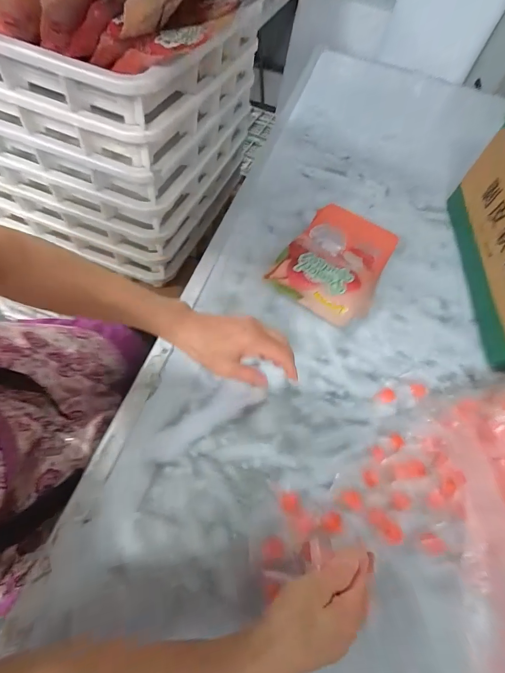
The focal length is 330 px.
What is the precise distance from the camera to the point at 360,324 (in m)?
0.536

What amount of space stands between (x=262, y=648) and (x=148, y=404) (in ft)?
0.892

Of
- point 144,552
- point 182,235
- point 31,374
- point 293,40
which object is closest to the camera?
point 144,552

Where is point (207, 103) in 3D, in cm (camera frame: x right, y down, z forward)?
(-8.5, -43.3, 60.5)

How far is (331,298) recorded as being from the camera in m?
0.540

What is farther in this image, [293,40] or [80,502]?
[293,40]

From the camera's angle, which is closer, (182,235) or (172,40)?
(172,40)

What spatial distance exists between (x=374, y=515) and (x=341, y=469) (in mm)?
59

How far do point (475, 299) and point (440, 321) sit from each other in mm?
90

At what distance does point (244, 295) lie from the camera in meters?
0.542

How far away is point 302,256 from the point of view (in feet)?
1.854

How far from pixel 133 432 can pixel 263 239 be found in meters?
0.395

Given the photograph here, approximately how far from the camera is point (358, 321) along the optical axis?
53.7 cm

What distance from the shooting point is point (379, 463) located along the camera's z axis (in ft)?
1.347

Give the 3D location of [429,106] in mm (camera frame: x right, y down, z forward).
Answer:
(727, -945, 1335)

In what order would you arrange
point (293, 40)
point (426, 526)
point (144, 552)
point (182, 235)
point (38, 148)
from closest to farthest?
point (144, 552)
point (426, 526)
point (38, 148)
point (182, 235)
point (293, 40)

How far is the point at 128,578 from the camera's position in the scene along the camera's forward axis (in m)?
0.329

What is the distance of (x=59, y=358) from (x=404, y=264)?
629mm

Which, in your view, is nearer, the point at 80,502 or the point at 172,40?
the point at 80,502

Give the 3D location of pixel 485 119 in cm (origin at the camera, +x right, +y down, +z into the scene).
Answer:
(87.9, -81.9, 122.6)

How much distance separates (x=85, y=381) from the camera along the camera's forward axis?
51.8 cm

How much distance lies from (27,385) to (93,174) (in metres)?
0.360

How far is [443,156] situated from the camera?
1.310 m
